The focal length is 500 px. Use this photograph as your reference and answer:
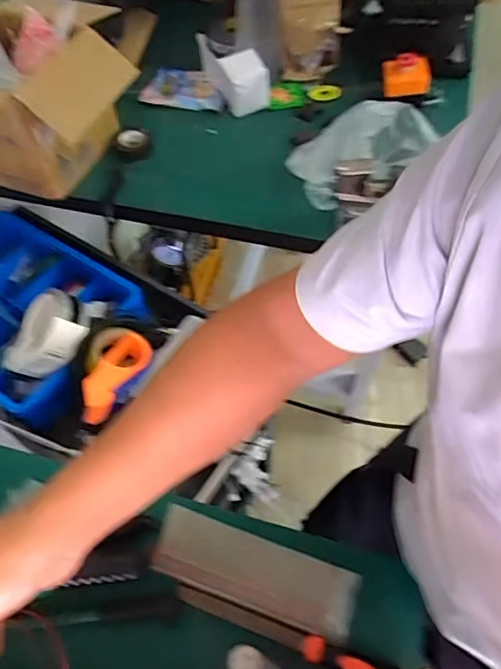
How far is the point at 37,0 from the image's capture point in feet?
2.939

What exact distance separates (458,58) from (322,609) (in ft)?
3.654

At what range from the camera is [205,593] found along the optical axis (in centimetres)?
55.9

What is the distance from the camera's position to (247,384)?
369mm

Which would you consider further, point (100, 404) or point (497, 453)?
point (100, 404)

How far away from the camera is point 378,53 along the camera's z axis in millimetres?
1057

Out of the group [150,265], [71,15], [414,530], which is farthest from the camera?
[150,265]

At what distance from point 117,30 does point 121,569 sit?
1.095 metres

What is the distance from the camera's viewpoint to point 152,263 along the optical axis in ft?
5.233

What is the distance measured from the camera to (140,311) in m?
0.899

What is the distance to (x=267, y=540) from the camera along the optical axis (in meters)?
0.579

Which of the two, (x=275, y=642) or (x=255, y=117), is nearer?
(x=275, y=642)

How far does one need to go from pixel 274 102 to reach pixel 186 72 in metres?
0.212

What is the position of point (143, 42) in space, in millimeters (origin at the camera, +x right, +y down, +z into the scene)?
(-249, -677, 1154)

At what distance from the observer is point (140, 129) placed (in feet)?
3.318

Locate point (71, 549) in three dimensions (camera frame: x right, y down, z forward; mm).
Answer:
(-123, 148, 341)

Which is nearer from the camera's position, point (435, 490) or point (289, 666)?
point (435, 490)

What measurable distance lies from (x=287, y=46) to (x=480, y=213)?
3.116 ft

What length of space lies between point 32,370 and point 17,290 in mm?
234

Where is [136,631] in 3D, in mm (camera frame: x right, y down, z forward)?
(-125, 324, 542)

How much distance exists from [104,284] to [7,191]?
0.921ft

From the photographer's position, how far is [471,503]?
360mm

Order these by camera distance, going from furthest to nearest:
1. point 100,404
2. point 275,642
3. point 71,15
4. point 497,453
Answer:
1. point 71,15
2. point 100,404
3. point 275,642
4. point 497,453
